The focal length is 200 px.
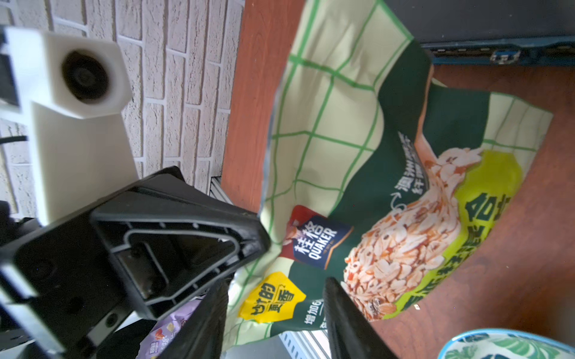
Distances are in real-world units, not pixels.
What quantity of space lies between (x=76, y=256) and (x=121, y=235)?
19mm

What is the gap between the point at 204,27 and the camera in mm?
516

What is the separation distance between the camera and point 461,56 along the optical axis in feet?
0.563

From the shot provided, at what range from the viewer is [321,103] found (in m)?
0.075

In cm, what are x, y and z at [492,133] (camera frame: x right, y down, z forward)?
(13.3, -2.4, 12.4)

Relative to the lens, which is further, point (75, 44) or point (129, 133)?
point (129, 133)

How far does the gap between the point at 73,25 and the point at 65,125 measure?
480 millimetres

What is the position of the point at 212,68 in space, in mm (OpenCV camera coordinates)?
(-181, -280, 560)

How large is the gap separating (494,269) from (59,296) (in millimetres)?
299

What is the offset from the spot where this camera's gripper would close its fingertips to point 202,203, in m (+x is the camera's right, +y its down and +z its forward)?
(-0.038, -0.038, 0.006)

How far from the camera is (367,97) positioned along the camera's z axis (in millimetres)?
82

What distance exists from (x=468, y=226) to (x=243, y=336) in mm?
159

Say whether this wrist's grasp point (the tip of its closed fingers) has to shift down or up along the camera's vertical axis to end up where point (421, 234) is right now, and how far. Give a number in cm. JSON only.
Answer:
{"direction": "up", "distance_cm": 1.8}

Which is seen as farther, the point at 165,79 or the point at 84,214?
the point at 165,79

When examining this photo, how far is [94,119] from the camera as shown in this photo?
0.106m

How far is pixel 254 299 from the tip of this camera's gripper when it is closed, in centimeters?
2.6

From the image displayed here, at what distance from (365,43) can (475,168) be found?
11.6 cm

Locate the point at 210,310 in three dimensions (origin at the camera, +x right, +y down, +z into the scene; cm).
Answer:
(-2.4, 4.6, 7.4)

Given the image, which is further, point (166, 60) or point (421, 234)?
point (166, 60)

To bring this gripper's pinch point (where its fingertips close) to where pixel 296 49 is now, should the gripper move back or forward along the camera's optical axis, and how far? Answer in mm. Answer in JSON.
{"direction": "back", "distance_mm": 33}

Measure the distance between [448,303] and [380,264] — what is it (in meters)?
0.142

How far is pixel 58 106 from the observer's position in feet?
0.296

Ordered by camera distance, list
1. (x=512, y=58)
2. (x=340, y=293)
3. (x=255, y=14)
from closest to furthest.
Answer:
1. (x=340, y=293)
2. (x=512, y=58)
3. (x=255, y=14)

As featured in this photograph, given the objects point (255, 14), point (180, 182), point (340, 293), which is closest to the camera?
point (340, 293)

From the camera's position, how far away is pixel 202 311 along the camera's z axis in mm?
73

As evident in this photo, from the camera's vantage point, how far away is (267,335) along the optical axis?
128mm

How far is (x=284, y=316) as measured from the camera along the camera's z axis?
0.412 feet
